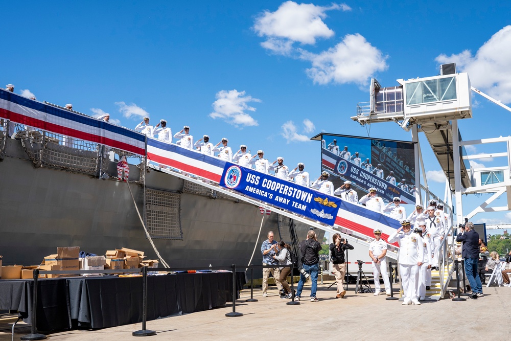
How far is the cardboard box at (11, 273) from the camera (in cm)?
814.8
